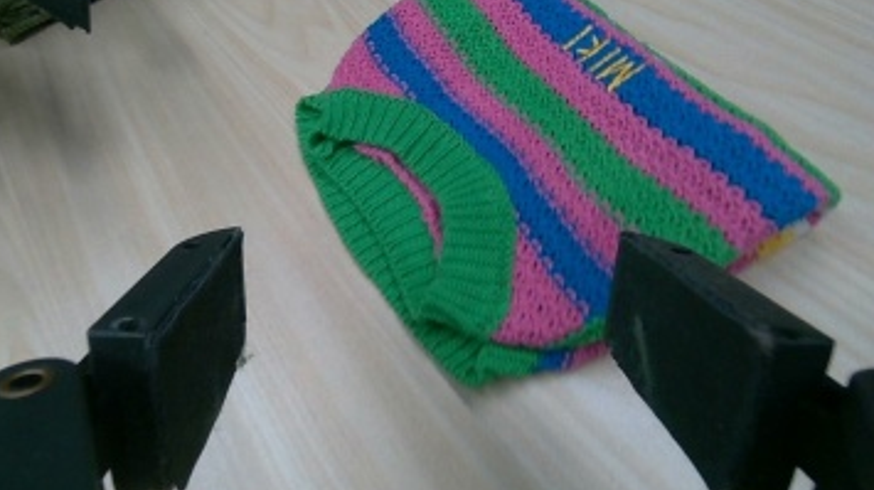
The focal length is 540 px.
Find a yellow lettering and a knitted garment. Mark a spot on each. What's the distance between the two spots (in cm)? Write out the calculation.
Yellow lettering: pixel (621, 67), depth ≈ 19.0 cm
Knitted garment: pixel (510, 139), depth ≈ 19.5 cm
Difference in the image plane ≈ 4.6 cm
Depth difference = 19.5 - 19.0 = 0.5 cm
Straight-line distance = sqrt(difference in the image plane^2 + depth difference^2) = sqrt(4.6^2 + 0.5^2) = 4.6 cm
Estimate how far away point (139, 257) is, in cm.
22.1
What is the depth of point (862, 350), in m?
0.151
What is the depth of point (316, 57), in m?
0.263
